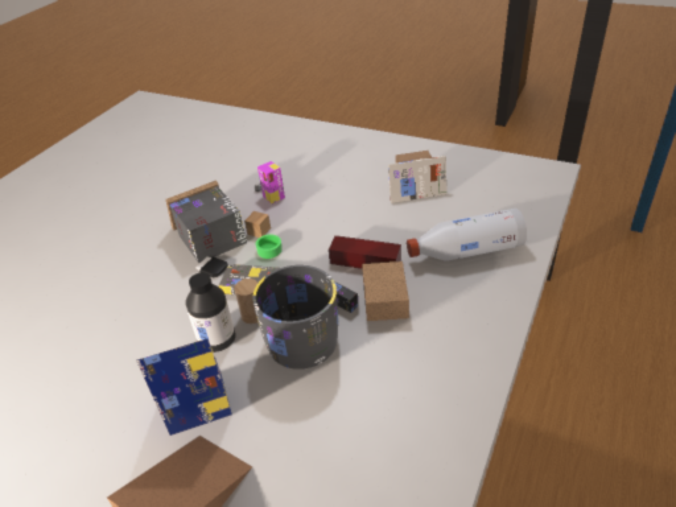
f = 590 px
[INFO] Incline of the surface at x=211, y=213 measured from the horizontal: 1 deg
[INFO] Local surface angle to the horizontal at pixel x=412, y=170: 76 deg
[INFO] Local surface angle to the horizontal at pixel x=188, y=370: 90 deg
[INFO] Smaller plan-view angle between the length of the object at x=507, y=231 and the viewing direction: 81 deg
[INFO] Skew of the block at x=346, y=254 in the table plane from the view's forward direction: 70 deg
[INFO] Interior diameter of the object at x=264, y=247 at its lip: 3.6 cm
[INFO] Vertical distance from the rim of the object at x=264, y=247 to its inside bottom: 1.4 cm
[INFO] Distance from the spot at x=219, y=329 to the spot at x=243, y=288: 7.1 cm
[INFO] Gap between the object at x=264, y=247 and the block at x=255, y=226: 1.7 cm
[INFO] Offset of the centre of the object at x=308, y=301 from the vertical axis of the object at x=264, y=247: 22.1 cm
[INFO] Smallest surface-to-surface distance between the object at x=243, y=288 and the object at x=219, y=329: 2.0 cm
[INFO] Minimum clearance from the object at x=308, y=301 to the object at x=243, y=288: 2.4 cm
